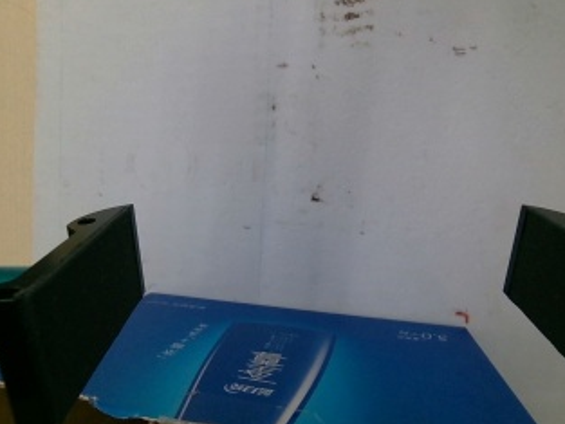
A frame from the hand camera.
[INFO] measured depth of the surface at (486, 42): 27cm
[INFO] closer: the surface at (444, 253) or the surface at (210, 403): The surface at (210, 403)
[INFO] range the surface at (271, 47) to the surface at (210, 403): 24cm
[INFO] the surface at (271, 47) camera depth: 29cm
